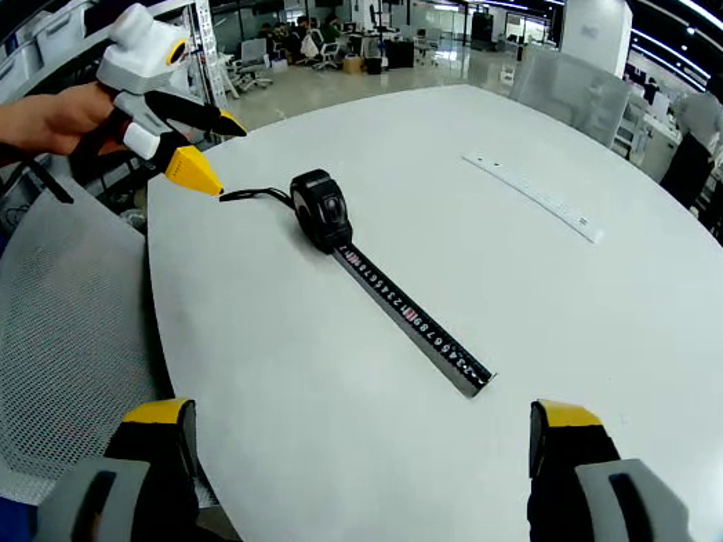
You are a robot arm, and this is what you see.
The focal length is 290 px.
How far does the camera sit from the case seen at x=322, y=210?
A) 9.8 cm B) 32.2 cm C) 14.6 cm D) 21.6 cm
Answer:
B)
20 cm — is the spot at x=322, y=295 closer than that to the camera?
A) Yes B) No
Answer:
B)
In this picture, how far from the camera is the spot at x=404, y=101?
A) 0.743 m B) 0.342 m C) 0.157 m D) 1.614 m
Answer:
A)
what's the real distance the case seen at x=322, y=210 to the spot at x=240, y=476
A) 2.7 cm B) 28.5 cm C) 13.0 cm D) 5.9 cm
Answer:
B)
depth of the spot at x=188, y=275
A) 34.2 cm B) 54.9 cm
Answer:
A)
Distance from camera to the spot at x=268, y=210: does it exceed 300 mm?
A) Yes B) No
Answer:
A)
